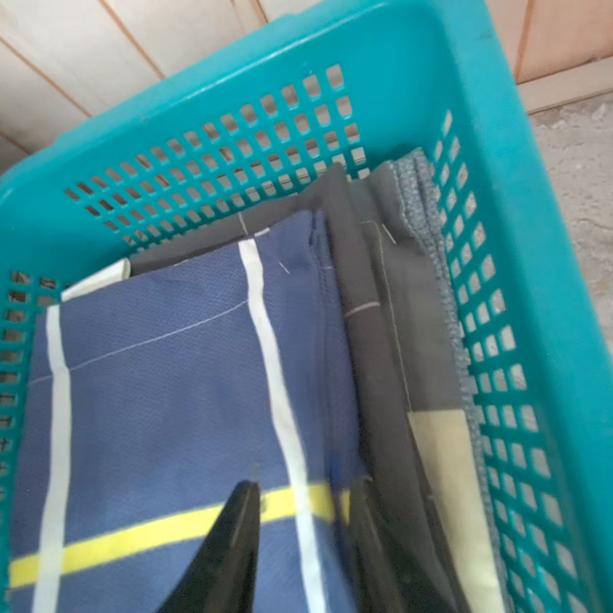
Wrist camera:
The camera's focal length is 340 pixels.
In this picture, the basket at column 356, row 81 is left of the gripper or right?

right

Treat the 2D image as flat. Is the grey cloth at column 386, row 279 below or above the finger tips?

above

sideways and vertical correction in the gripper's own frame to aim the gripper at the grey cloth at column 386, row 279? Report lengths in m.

right by 0.029 m and up by 0.033 m

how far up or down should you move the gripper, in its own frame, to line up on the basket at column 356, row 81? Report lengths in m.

up by 0.100 m

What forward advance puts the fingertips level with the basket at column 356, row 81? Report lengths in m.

~0.096 m

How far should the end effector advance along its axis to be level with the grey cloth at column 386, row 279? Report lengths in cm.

~6.9 cm

